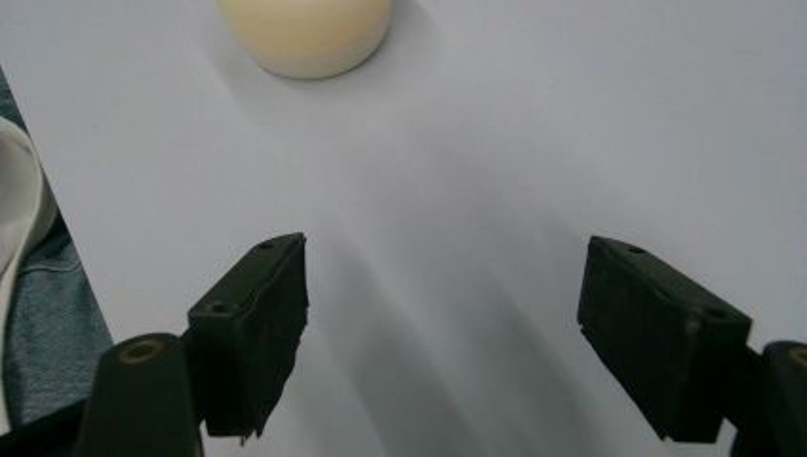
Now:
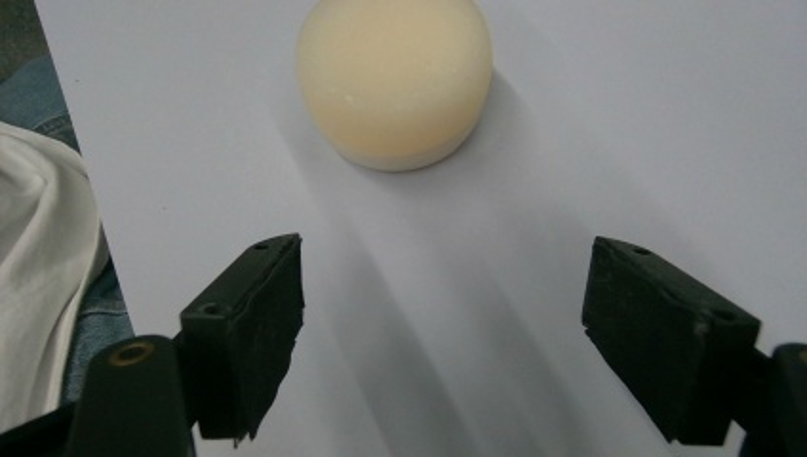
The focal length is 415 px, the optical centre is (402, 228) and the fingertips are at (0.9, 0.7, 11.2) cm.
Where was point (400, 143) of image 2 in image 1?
[309, 40]
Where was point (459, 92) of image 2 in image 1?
out of view
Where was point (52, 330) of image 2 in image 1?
out of view
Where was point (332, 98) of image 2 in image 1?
out of view
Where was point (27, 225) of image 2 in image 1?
out of view
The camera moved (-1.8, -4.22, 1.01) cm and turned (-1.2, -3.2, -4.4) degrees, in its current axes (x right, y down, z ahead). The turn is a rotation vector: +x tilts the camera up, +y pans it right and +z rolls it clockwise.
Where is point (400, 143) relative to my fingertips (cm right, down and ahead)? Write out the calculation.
Match in image 1: (309, 40)
Lens distortion: small
Without the rotation = (309, 40) rotated by (1.2, 3.2, 4.4) degrees = (347, 26)
Shift in y = 26 − 143 = -117 px
Pixels from centre = 26 − 228 = -202 px
Depth = (focal length × move down − pixels from centre × move ahead) / shift = (415 × (-4.22) − (-202) × 1.01) / (-117) = (-1751.3 − (-204.02)) / (-117) = -1547.28 / (-117) = 13.2 cm
Right of the camera = (x − centre x) × depth / focal length = (400 − 402) × 13.2 / 415 = -0.1 cm
Down from the camera = (y − centre y) × depth / focal length = (143 − 228) × 13.2 / 415 = -2.7 cm
Offset = (right, down, depth) − fingertips = (-0.1, -2.7, 13.2) − (0.9, 0.7, 11.2) = (-1.0, -3.4, 2.0) cm
Is that point where the fingertips would close? no
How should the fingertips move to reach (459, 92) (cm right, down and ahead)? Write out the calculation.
Match in image 1: out of view, so can't triangulate
Depth ≈ 12.4 cm
Right of the camera = (x − centre x) × depth / focal length = (459 − 402) × 12.4 / 415 = 1.7 cm
Down from the camera = (y − centre y) × depth / focal length = (92 − 228) × 12.4 / 415 = -4.1 cm
Offset = (right, down, depth) − fingertips = (1.7, -4.1, 12.4) − (0.9, 0.7, 11.2) = (0.8, -4.8, 1.2) cm
Is that point where the fingertips would close? no
